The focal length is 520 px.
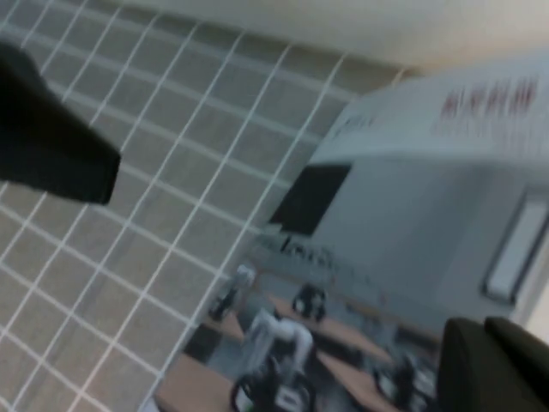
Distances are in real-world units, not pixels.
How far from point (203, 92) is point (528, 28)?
0.733ft

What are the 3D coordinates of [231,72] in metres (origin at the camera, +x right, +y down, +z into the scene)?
(-0.032, -0.110, 0.397)

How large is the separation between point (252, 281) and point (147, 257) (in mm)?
85

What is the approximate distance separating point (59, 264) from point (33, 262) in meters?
0.025

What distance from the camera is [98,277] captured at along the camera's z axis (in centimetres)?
38.6

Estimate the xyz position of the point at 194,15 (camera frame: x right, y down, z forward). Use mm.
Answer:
(-63, -162, 423)

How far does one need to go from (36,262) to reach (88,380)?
10.4 cm

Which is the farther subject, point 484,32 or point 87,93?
point 87,93

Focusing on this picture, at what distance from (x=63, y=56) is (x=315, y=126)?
0.243 meters

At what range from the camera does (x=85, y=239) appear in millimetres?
398

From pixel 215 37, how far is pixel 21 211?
8.26 inches

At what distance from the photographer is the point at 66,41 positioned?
46.1 centimetres

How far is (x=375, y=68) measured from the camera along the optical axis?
365 millimetres

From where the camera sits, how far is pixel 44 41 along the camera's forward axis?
470 millimetres

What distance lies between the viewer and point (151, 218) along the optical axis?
38.6 centimetres

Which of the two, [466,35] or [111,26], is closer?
[466,35]

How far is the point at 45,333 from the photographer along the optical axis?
1.275ft

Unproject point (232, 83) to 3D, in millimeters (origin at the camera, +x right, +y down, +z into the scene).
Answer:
(-31, -101, 394)

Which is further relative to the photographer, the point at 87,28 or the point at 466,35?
the point at 87,28

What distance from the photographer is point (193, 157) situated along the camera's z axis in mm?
388

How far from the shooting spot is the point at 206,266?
1.190 ft
